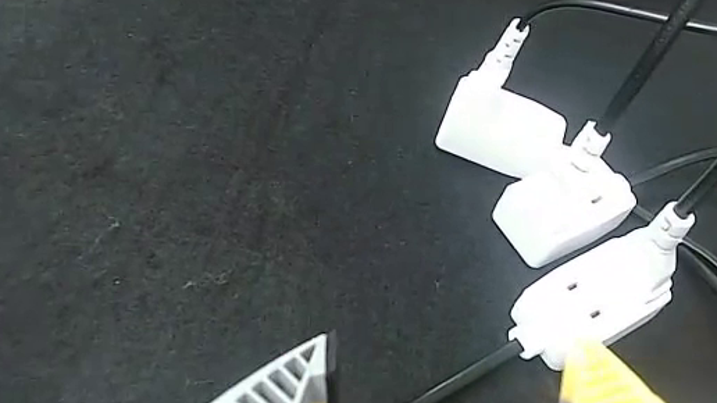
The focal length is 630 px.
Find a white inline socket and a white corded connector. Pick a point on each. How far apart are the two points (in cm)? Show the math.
White inline socket: pixel (552, 213), depth ~ 22.8 cm
White corded connector: pixel (610, 289), depth ~ 21.1 cm
Difference across the image ~ 3.0 cm
Depth difference = 22.8 - 21.1 = 1.7 cm
Total distance = sqrt(difference across the image**2 + depth difference**2) = sqrt(3.0**2 + 1.7**2) = 3.4 cm
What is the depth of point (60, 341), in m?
0.197
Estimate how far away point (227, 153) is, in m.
0.245
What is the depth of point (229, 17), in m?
0.285
